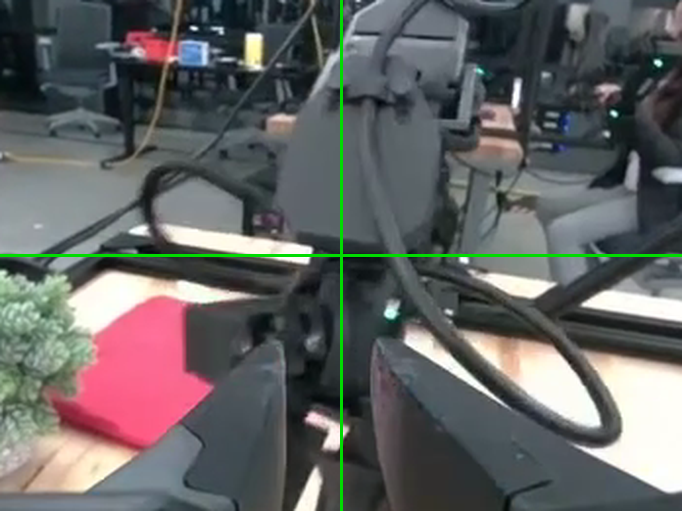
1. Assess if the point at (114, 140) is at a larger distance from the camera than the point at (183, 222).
Yes
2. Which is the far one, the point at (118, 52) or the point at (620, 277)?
The point at (118, 52)
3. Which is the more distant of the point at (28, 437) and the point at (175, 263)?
The point at (175, 263)
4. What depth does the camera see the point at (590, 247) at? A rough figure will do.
2.3 meters
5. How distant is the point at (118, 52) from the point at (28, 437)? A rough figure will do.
4.7 meters
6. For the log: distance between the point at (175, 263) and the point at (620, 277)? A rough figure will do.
0.5 meters
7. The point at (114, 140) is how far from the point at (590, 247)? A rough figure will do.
3.9 meters
